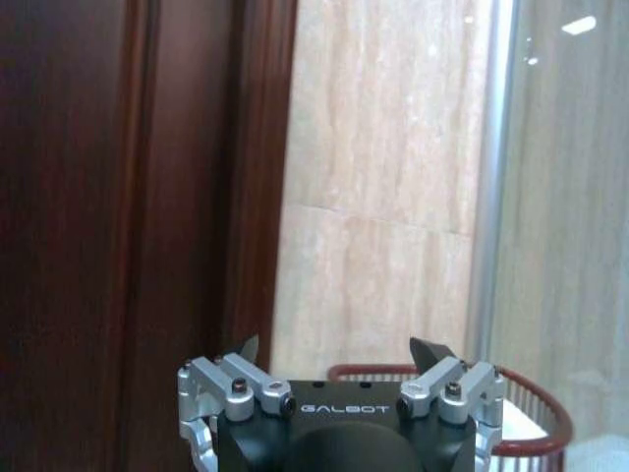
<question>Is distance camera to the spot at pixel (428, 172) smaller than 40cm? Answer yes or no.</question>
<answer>no</answer>
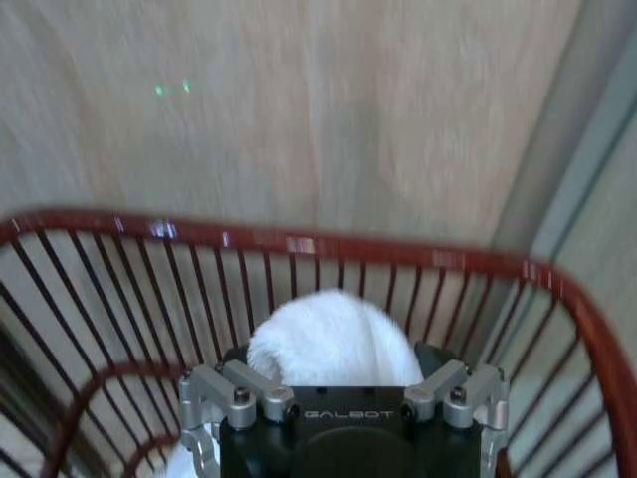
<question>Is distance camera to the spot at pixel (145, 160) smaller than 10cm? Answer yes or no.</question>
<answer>no</answer>
